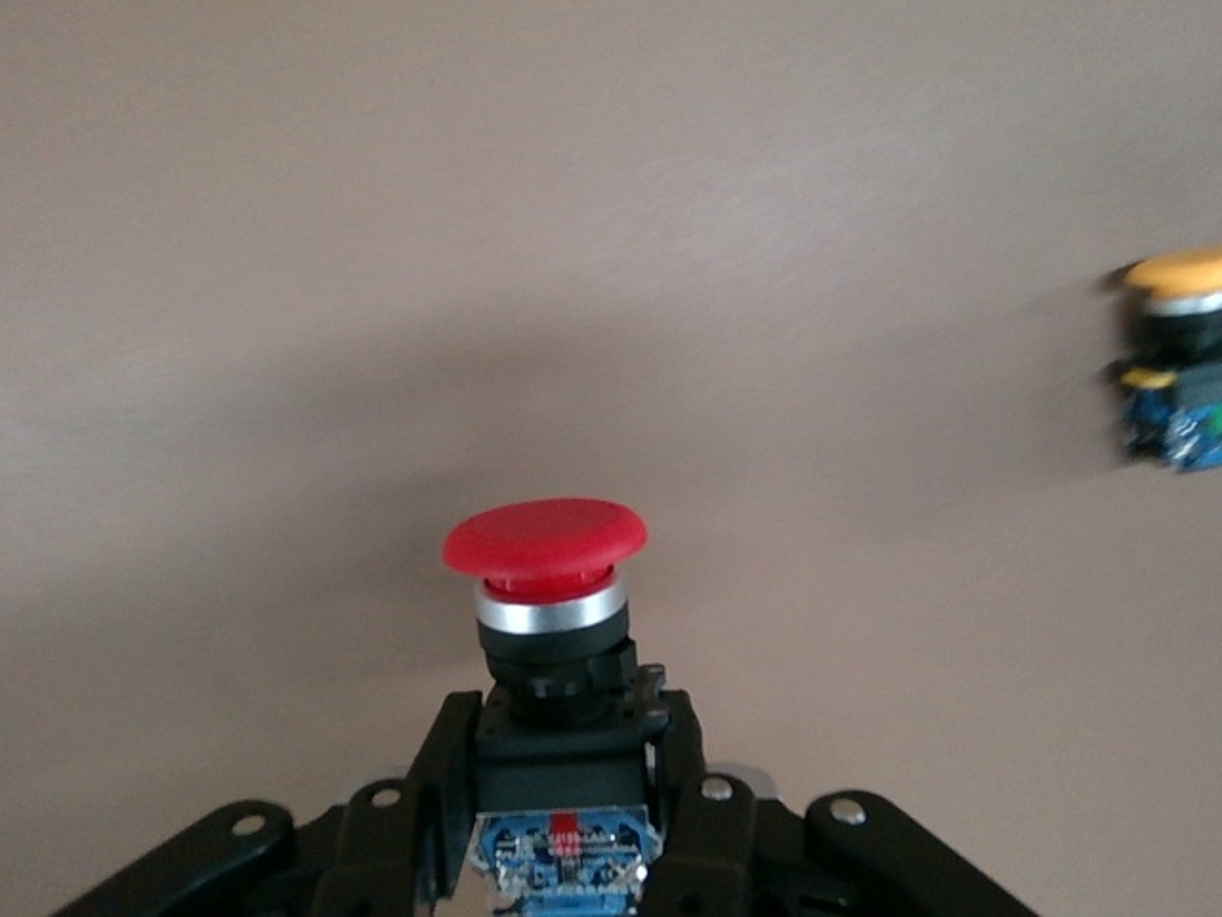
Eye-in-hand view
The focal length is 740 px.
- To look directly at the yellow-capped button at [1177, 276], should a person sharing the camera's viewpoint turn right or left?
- right
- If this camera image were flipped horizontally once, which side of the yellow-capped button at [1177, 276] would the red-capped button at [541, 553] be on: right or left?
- right
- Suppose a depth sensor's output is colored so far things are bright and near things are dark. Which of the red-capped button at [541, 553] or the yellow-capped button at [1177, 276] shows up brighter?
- the yellow-capped button
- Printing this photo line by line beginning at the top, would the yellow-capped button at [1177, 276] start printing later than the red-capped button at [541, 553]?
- no
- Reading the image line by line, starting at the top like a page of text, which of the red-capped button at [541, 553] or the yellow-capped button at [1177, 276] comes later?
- the red-capped button
